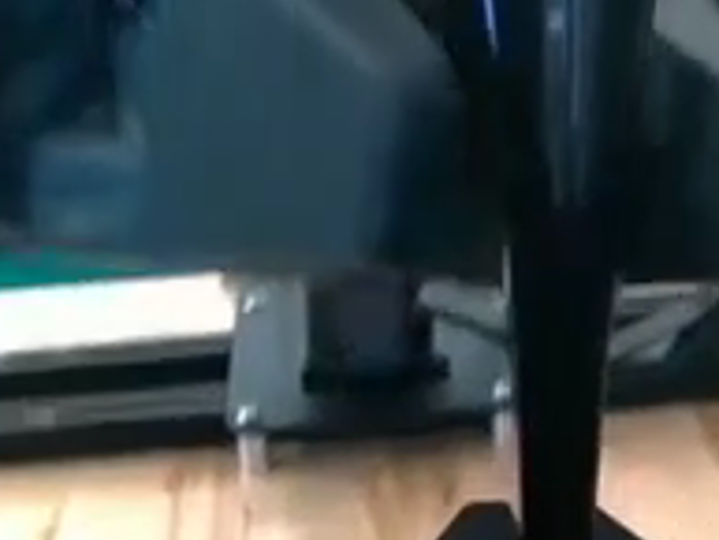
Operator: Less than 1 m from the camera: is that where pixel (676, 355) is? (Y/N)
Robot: Y.
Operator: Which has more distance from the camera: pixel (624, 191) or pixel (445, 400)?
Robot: pixel (445, 400)
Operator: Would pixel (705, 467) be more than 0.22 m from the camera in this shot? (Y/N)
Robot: Y.
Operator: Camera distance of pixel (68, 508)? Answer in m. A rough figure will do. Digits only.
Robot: 0.49
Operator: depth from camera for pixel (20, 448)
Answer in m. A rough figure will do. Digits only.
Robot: 0.52
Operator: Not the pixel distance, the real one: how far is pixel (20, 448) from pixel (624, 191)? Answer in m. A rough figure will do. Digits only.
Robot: 0.47
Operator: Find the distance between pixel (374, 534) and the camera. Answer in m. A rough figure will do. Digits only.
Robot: 0.45
